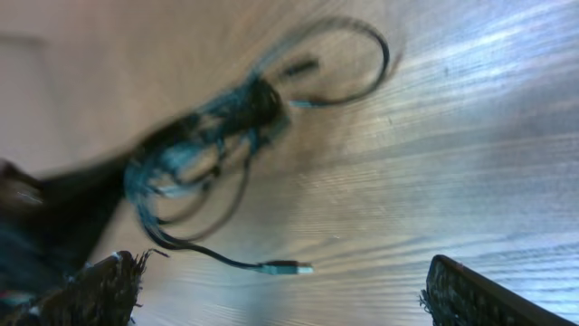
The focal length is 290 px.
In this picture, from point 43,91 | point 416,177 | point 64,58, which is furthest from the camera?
point 43,91

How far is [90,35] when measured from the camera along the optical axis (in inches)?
23.18

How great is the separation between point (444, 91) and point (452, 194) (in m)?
0.089

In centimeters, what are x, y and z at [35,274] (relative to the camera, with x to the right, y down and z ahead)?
(-12.5, 5.6, 14.5)

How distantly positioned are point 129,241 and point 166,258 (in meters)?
0.155

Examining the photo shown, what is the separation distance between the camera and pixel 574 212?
211 mm

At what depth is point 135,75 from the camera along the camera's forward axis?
520mm

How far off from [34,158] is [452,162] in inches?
35.44

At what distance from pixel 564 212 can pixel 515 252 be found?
1.84 inches

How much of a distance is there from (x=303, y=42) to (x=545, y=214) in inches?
10.24

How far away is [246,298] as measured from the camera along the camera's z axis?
465 mm

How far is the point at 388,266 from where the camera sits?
1.008 feet

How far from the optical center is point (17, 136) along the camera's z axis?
2.304 feet

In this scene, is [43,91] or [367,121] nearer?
[367,121]

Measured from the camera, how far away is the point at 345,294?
349 mm

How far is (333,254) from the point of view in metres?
0.346

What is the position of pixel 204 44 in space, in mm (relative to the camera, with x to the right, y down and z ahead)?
(-113, -160, 400)

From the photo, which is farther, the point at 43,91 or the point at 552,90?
the point at 43,91

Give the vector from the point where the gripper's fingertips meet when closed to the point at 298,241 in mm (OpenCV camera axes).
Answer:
(16, 67, 279)

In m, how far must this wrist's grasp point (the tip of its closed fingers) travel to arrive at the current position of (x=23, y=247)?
0.134

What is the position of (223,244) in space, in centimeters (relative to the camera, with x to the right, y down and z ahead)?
(-10.0, 13.2, 46.8)

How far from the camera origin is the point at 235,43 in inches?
14.38

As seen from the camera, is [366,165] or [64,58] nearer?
[366,165]

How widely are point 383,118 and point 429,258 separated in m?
0.142

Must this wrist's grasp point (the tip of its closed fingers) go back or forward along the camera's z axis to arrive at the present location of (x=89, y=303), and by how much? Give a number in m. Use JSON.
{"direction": "back", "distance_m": 0.022}

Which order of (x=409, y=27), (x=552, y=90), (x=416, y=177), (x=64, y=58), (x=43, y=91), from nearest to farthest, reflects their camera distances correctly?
(x=552, y=90) → (x=409, y=27) → (x=416, y=177) → (x=64, y=58) → (x=43, y=91)

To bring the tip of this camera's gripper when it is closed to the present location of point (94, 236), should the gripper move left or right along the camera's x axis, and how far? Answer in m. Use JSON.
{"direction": "left", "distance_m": 0.108}
